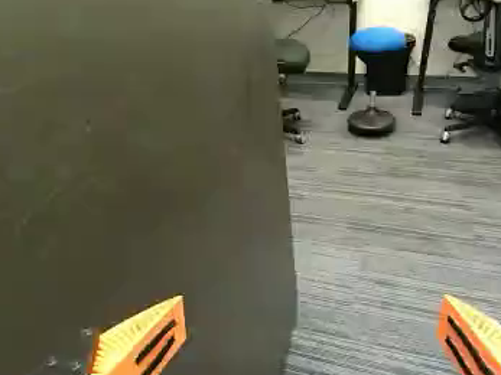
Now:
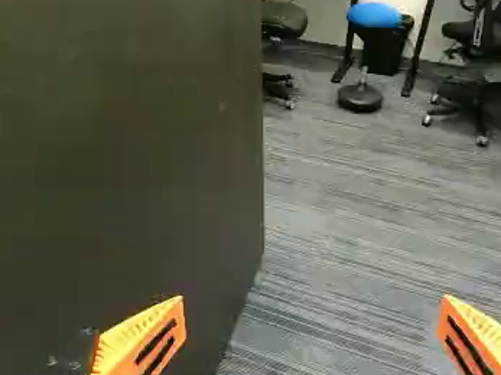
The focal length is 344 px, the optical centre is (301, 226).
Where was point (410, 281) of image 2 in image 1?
hidden
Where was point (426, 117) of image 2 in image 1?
[444, 134]
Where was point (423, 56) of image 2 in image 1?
[429, 73]
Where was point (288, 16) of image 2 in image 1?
[289, 52]
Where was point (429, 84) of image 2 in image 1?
[440, 99]
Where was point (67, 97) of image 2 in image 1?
[60, 234]
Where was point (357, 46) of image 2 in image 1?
[360, 71]
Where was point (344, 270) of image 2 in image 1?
[387, 316]
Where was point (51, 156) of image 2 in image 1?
[44, 323]
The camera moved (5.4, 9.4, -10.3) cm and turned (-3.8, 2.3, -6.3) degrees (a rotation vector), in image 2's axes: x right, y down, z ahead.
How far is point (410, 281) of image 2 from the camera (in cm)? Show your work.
In image 1: hidden, so can't triangulate
Estimated depth ≈ 131.5 cm
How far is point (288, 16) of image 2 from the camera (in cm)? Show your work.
In image 1: (289, 52)
Lens distortion: small
Corrected for the turn = (289, 52) rotated by (3.8, -2.3, 6.3) degrees = (296, 21)
Shift in x = 296 - 288 = 8 px, too small to triangulate
Estimated depth ≈ 198.4 cm
